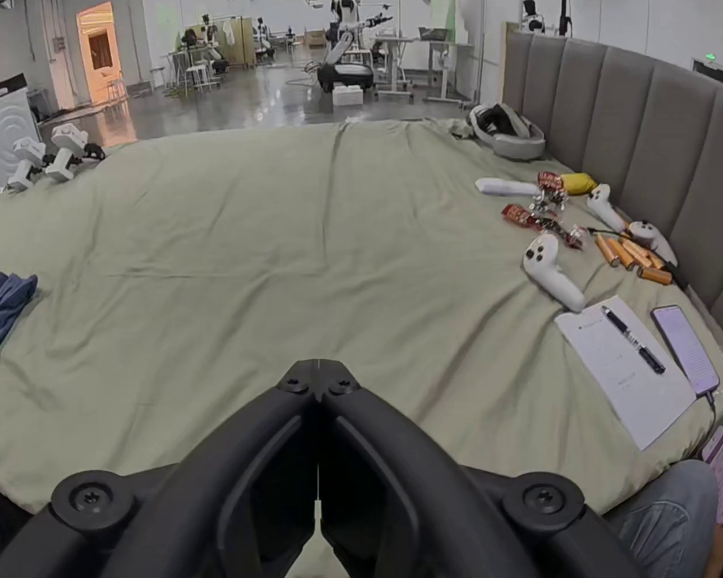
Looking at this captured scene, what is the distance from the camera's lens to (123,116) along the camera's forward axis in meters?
3.576

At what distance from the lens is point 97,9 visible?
11.190ft

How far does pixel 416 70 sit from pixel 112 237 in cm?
545.7

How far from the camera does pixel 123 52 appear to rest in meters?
4.204

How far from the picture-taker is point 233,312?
39.0 cm

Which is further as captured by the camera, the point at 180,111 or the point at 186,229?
the point at 180,111

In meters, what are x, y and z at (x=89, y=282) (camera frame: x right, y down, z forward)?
(-0.424, 0.009, 0.399)

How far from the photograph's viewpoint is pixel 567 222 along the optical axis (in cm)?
56.3

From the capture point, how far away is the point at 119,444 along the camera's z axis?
24.5 centimetres

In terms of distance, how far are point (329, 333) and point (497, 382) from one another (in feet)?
0.644

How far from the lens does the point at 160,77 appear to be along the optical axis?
4.762 m

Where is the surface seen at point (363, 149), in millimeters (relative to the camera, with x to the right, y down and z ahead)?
(12, -362, 804)

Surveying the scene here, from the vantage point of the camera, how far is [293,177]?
2.211 feet

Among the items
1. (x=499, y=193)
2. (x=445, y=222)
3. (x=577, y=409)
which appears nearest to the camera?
(x=577, y=409)

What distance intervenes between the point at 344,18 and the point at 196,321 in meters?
4.108

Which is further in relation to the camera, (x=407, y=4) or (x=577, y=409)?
(x=407, y=4)

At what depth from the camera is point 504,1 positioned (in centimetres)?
190.0

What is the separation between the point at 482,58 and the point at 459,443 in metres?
3.683

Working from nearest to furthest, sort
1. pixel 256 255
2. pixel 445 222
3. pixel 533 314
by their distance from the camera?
pixel 533 314
pixel 256 255
pixel 445 222

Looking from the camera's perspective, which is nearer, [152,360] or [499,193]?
[152,360]

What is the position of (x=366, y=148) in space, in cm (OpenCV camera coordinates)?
(1.8, -36.7, 81.2)

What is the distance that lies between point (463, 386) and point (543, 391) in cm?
9.4

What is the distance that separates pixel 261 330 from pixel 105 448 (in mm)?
222
